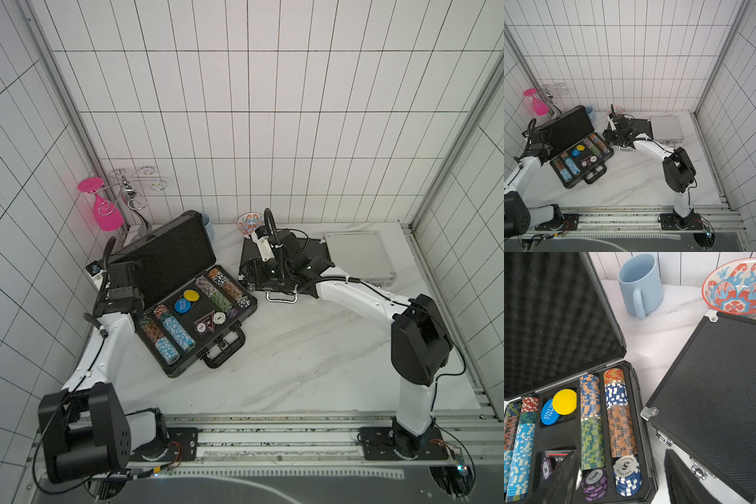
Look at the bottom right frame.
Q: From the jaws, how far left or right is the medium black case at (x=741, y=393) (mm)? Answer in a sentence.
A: The lateral shift required before the jaws line up with the medium black case at (x=741, y=393) is 154 mm right.
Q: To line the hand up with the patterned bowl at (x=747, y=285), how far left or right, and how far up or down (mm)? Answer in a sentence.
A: The gripper is lined up with the patterned bowl at (x=747, y=285) once it moves 236 mm right and 115 mm up.
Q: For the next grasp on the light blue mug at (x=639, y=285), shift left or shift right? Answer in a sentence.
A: Horizontally, the light blue mug at (x=639, y=285) is offset from the gripper to the right.
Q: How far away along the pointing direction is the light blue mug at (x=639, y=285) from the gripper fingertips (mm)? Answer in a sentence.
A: To be level with the light blue mug at (x=639, y=285), the gripper must still advance 292 mm.
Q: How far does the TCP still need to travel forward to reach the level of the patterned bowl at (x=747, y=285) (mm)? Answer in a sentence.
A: Ignoring sideways offset, the patterned bowl at (x=747, y=285) is ahead of the fingertips along the approach axis by 252 mm.
